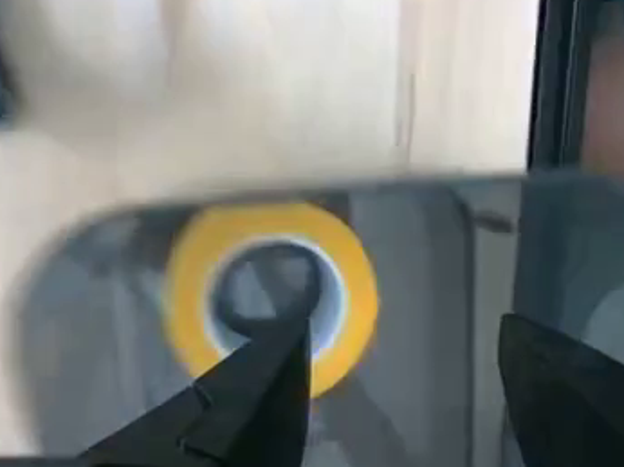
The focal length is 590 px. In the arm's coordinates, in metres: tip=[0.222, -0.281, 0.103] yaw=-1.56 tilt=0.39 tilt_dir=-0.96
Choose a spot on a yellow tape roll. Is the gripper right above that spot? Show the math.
Yellow tape roll: at (229, 229)
Spot straight below the gripper: (291, 264)
Error right in the picture ≈ -0.023 m
Error up in the picture ≈ 0.013 m
Picture right, in the arm's axes = (cos(yaw), sin(yaw)) = (cos(-1.56), sin(-1.56)) = (0.011, -1.000)
Picture up, in the arm's axes = (-sin(yaw), cos(yaw)) = (1.000, 0.011)
Move = error right × picture right + error up × picture up = -0.023 × (0.011, -1.000) + 0.013 × (1.000, 0.011) = (0.013, 0.023) m
Goal = tip + move = (0.222, -0.281) + (0.013, 0.023) = (0.235, -0.258) m
Distance to move = √(0.013² + 0.023²) = 0.026 m
Lined up (within 0.02 m)? 0.026 ≥ 0.02, so no
